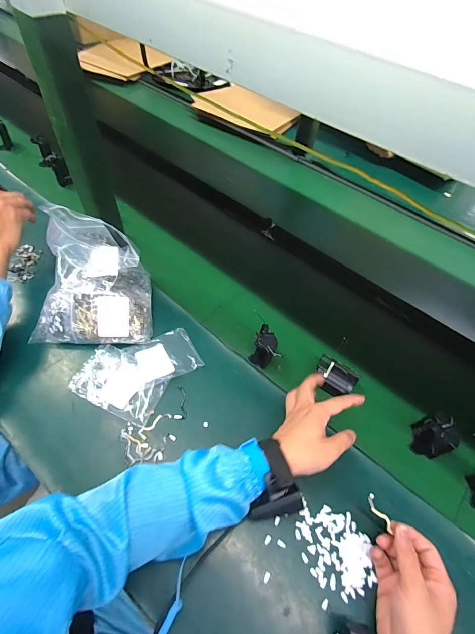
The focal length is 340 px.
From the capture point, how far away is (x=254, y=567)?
43.0 centimetres

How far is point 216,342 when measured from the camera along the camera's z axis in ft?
2.023

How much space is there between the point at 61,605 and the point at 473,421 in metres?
0.708

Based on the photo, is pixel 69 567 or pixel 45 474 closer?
pixel 69 567

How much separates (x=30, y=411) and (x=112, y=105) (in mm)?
1148

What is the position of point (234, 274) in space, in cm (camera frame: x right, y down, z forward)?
(-0.8, -10.5, 83.3)

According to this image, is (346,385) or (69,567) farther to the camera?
(346,385)

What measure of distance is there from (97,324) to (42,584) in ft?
1.214

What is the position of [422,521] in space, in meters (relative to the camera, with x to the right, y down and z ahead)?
(0.255, 0.281, 0.462)

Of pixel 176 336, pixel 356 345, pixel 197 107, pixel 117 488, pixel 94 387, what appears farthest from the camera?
pixel 197 107

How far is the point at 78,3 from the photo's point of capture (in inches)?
14.59

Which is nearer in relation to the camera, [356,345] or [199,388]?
[199,388]

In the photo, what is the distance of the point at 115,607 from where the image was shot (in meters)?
0.504

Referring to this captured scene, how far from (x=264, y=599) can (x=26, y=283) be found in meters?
0.672

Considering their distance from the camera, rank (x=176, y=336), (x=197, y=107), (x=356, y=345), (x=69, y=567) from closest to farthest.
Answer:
(x=69, y=567), (x=176, y=336), (x=356, y=345), (x=197, y=107)

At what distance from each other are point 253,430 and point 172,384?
0.152 m

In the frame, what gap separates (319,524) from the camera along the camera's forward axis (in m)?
0.463

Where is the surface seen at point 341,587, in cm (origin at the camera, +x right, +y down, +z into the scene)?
(13.1, 34.0, 42.2)

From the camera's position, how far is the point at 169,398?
54.8cm

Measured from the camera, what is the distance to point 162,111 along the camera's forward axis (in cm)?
118.4

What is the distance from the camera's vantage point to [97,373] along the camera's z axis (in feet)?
1.843

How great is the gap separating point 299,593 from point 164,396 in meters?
0.319

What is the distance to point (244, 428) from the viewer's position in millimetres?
531
